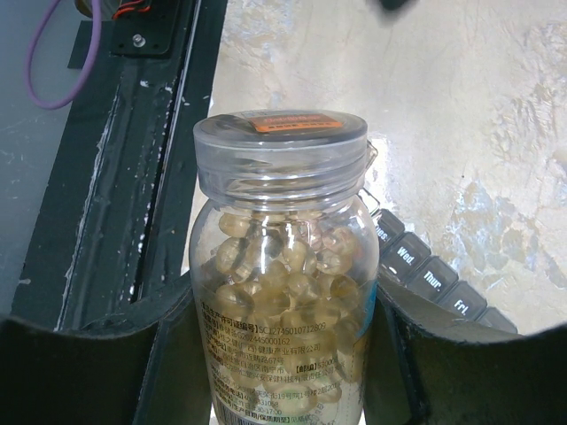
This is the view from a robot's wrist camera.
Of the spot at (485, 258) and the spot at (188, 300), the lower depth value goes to the spot at (188, 300).
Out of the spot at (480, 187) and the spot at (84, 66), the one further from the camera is the spot at (84, 66).
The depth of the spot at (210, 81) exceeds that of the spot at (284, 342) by 29.7 cm.
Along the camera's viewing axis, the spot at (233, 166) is 7.2 cm out.
